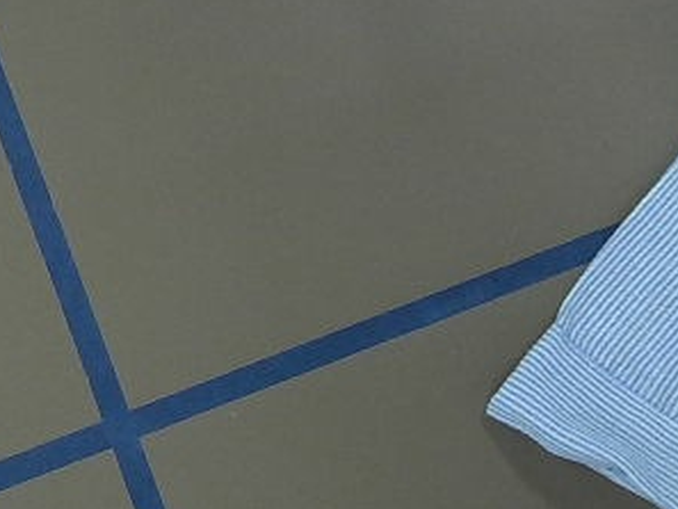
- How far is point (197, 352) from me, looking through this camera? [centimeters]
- Approximately 37.4 cm.
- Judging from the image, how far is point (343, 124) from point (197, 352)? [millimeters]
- Approximately 100 mm.
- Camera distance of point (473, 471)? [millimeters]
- Approximately 383 mm.
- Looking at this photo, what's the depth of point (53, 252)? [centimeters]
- Approximately 37.2 cm.
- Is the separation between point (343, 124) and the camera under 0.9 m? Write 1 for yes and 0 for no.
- 1
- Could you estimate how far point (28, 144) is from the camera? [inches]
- Approximately 14.8 in.
